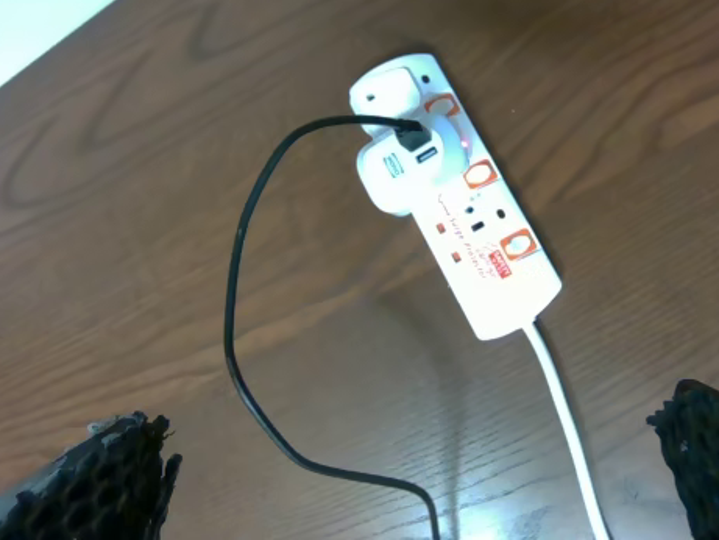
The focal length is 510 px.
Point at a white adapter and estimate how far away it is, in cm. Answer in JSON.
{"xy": [434, 180], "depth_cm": 31.6}
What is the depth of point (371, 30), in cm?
39.1
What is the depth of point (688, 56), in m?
0.332
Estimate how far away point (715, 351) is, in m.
0.319
